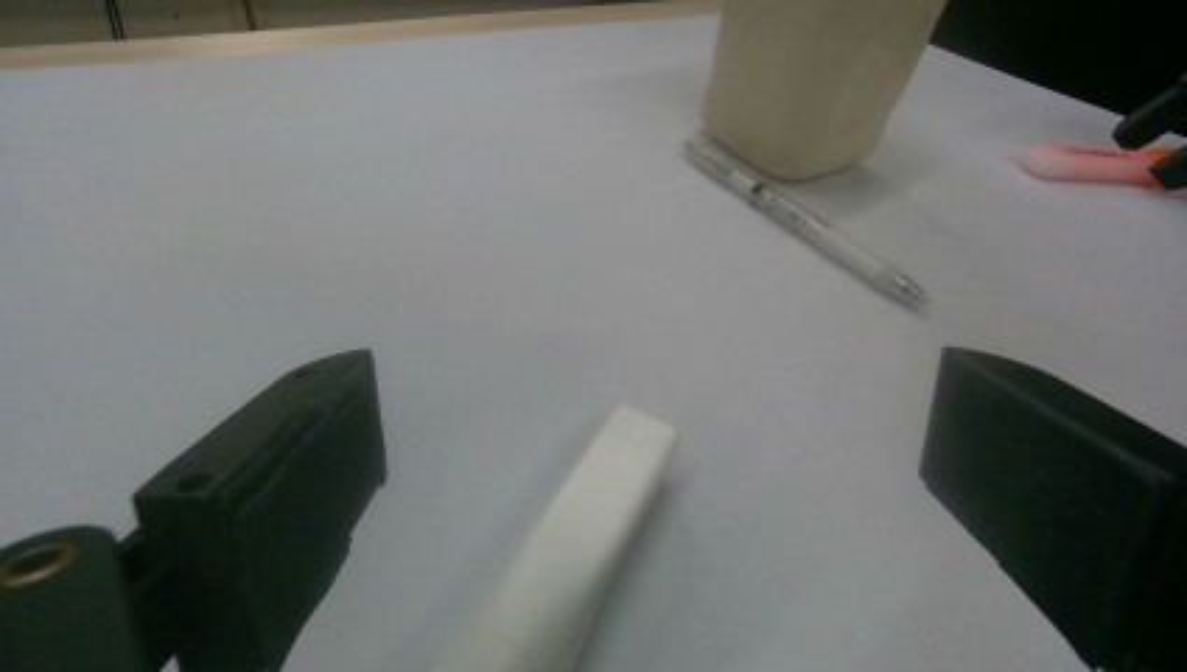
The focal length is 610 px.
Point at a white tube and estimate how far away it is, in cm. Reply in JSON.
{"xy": [524, 634], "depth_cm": 11.8}
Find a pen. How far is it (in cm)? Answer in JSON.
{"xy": [765, 197], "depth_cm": 29.1}
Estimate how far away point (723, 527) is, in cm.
16.8
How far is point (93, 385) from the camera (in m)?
0.175
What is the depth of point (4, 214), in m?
0.222
